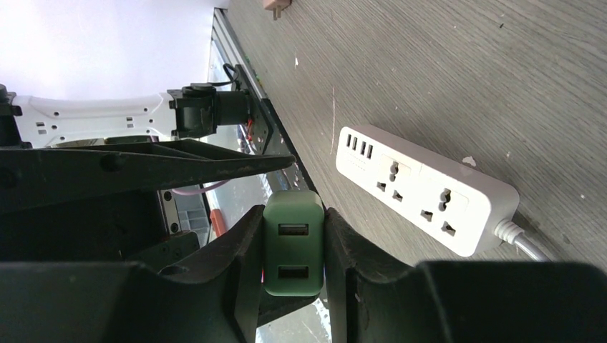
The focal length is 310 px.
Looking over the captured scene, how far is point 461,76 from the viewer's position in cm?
22.1

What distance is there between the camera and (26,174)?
0.355 ft

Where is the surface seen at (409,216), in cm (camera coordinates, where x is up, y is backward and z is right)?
(-3.2, -24.2, 8.6)

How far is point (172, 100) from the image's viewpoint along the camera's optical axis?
483 millimetres

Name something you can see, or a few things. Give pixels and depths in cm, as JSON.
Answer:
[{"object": "green plug", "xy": [293, 244], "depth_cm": 12.5}, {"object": "white socket strip", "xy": [423, 186], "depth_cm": 22.6}]

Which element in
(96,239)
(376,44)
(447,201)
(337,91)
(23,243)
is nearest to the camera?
(23,243)

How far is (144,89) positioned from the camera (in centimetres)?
81.3

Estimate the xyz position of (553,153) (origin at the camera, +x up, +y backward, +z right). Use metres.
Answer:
(0.013, -0.178, 0.148)

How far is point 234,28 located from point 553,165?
2.009ft

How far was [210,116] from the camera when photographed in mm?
530

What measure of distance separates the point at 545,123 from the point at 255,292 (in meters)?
0.190

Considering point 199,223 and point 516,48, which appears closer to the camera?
point 516,48

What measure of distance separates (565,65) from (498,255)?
12.6 cm

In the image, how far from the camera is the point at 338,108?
35.5 cm

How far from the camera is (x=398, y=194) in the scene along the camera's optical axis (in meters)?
0.256

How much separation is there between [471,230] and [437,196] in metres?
0.031

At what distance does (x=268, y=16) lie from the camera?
48.6 cm
